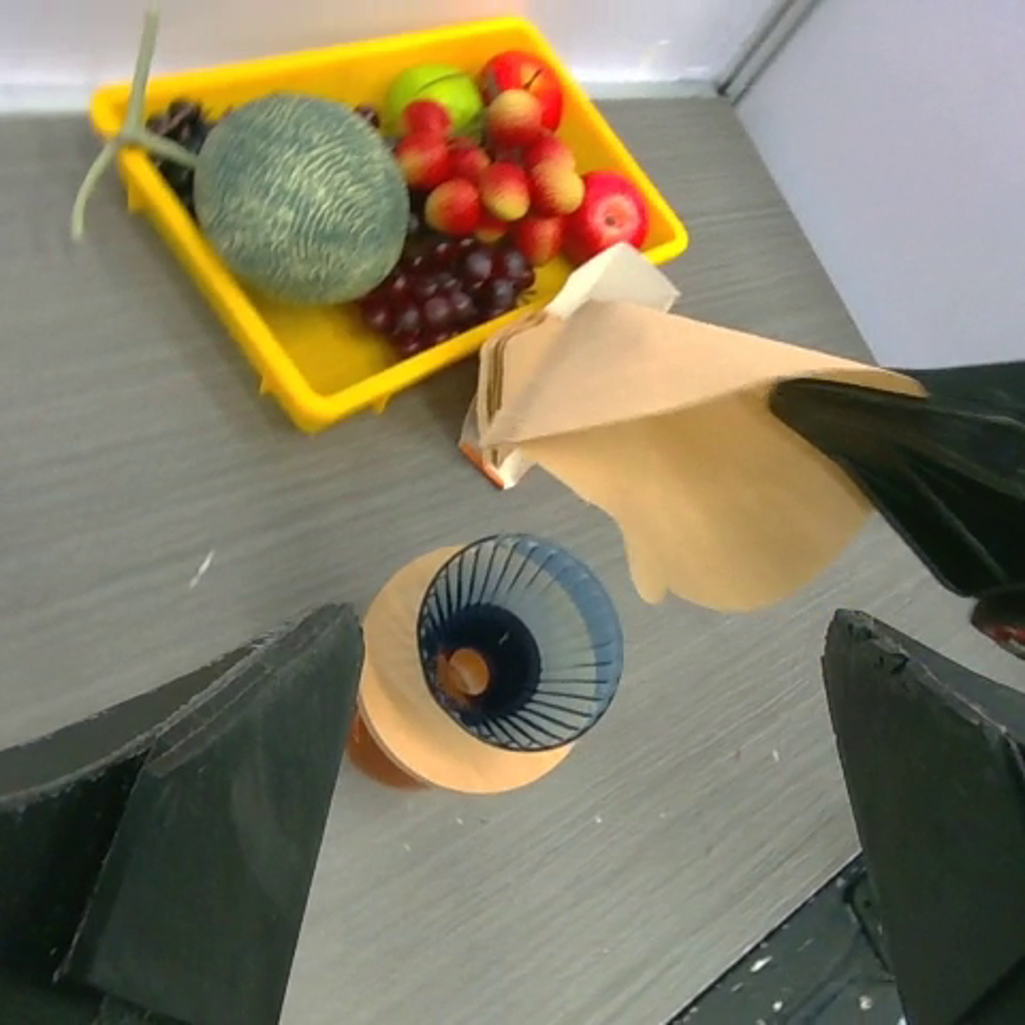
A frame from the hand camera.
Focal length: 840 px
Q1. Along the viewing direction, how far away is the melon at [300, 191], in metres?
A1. 0.451 meters

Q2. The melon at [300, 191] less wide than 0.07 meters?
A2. no

